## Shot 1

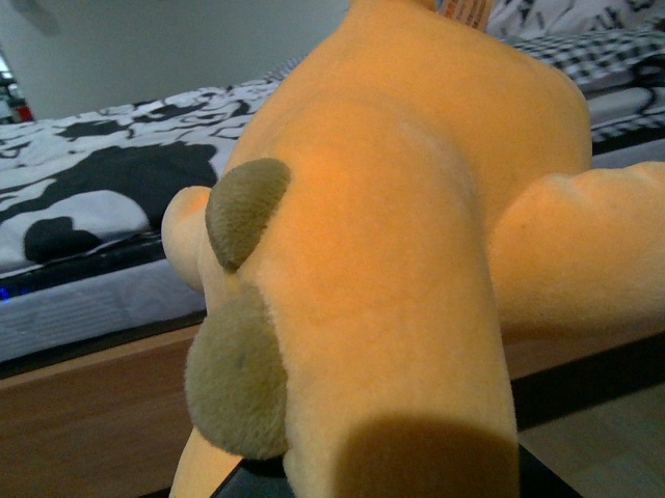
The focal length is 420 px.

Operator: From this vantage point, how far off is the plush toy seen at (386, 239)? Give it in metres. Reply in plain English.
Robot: From where the picture was taken, the plush toy seen at (386, 239) is about 0.064 metres away.
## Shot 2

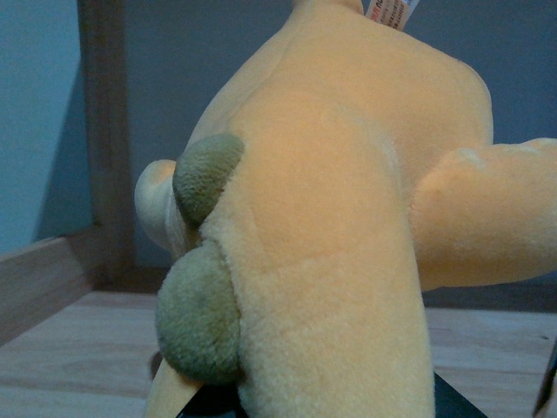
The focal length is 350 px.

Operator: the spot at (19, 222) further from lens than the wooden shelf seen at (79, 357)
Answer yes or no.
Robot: Yes.
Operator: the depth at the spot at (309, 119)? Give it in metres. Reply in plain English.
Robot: From the look of it, the spot at (309, 119) is 0.075 metres from the camera.
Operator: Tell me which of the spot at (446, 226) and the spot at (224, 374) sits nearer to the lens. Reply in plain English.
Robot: Between the spot at (224, 374) and the spot at (446, 226), the nearer to the camera turns out to be the spot at (224, 374).
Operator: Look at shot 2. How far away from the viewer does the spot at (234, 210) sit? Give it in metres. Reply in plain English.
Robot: The spot at (234, 210) sits 0.066 metres from the camera.
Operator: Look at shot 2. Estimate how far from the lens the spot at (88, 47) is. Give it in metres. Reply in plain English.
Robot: The spot at (88, 47) appears at a camera distance of 0.389 metres.
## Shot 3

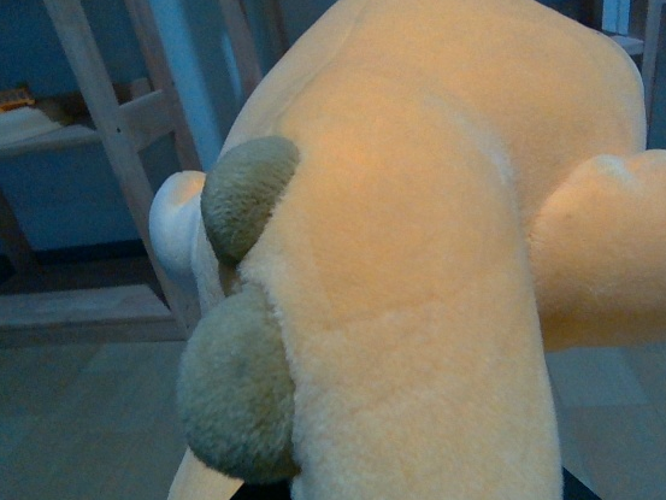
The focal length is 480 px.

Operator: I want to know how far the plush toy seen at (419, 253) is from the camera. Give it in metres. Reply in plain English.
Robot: Along the camera's viewing axis, the plush toy seen at (419, 253) is 0.064 metres out.
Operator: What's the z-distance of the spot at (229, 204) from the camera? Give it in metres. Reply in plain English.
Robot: Relative to the camera, the spot at (229, 204) sits at a depth of 0.065 metres.
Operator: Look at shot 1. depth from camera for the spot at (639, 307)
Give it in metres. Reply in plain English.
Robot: The camera sees the spot at (639, 307) at a depth of 0.092 metres.
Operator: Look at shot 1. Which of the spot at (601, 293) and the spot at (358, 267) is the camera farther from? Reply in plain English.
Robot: Of the spot at (601, 293) and the spot at (358, 267), the one with the larger depth is the spot at (601, 293).
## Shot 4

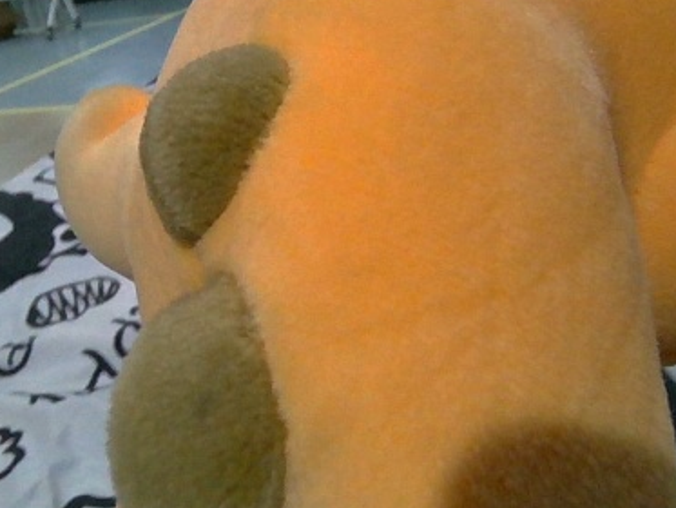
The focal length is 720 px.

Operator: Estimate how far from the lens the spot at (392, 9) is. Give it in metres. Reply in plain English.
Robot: Looking through the camera, the spot at (392, 9) is about 0.075 metres away.
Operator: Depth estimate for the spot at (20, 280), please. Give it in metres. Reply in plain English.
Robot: From the viewpoint of this photo, the spot at (20, 280) is 0.722 metres away.
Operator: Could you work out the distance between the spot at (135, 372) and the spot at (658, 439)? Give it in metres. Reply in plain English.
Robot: Measured point to point, the spot at (135, 372) and the spot at (658, 439) are 0.053 metres apart.
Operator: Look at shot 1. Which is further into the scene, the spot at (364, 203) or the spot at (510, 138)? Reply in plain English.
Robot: Between the spot at (364, 203) and the spot at (510, 138), the object deeper in the scene is the spot at (510, 138).
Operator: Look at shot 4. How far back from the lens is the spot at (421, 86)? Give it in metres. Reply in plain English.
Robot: Along the camera's viewing axis, the spot at (421, 86) is 0.070 metres out.
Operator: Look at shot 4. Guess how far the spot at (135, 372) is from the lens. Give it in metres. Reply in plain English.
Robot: The distance between the camera and the spot at (135, 372) comes out to 0.072 metres.
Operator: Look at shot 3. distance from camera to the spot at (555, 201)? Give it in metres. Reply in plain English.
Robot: The spot at (555, 201) sits 0.101 metres from the camera.
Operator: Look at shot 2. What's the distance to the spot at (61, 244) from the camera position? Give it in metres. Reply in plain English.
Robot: Looking through the camera, the spot at (61, 244) is about 0.354 metres away.
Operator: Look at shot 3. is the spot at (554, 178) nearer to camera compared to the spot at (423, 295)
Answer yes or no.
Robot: No.
